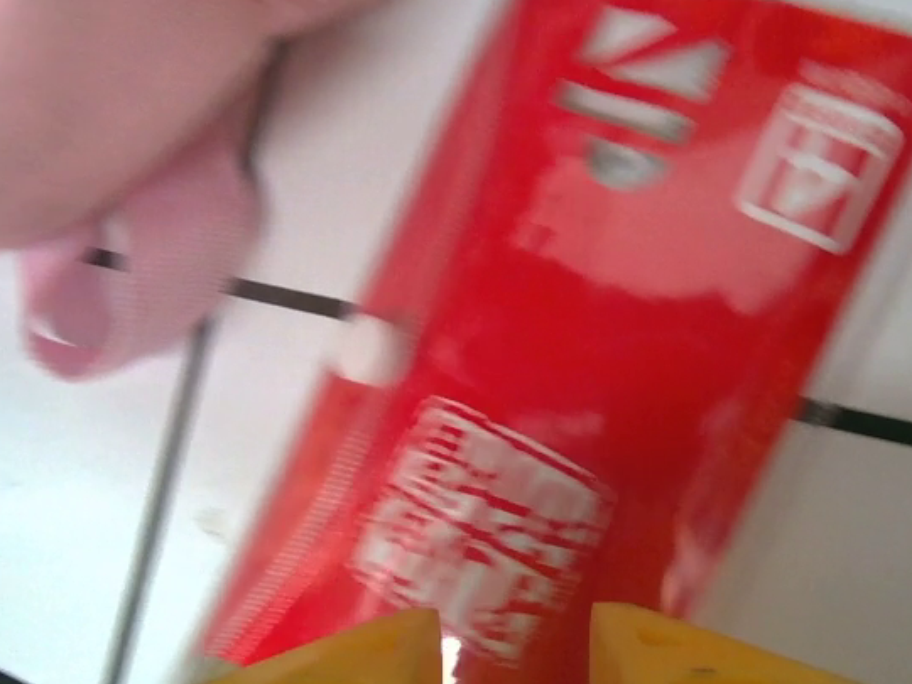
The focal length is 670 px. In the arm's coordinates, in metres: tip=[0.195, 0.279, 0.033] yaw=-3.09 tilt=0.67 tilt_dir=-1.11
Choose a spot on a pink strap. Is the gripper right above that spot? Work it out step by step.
Pink strap: pixel (129, 252)
Going straight down, the gripper lands at: (549, 615)
Offset right in the picture ≈ -0.079 m
Offset up in the picture ≈ 0.068 m
Picture right, in the arm's axes = (cos(yaw), sin(yaw)) = (cos(-3.09), sin(-3.09)) = (-0.999, -0.052)
Picture up, in the arm's axes = (-sin(yaw), cos(yaw)) = (0.052, -0.999)
Move = offset right · picture right + offset up · picture up = -0.079 · (-0.999, -0.052) + 0.068 · (0.052, -0.999) = (0.082, -0.064) m
Goal = tip + move = (0.195, 0.279) + (0.082, -0.064) = (0.277, 0.215) m
Length of the move = √(0.082² + (-0.064)²) = 0.104 m
Lined up (within 0.02 m)? 0.104 ≥ 0.02, so no
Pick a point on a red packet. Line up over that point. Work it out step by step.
Red packet: pixel (637, 286)
Going straight down, the gripper lands at: (549, 615)
Offset right in the picture ≈ 0.017 m
Offset up in the picture ≈ 0.054 m
Picture right, in the arm's axes = (cos(yaw), sin(yaw)) = (cos(-3.09), sin(-3.09)) = (-0.999, -0.052)
Picture up, in the arm's axes = (-sin(yaw), cos(yaw)) = (0.052, -0.999)
Move = offset right · picture right + offset up · picture up = 0.017 · (-0.999, -0.052) + 0.054 · (0.052, -0.999) = (-0.014, -0.055) m
Goal = tip + move = (0.195, 0.279) + (-0.014, -0.055) = (0.181, 0.224) m
Length of the move = √((-0.014)² + (-0.055)²) = 0.057 m
Already lined up (within 0.02 m)? 0.057 ≥ 0.02, so no
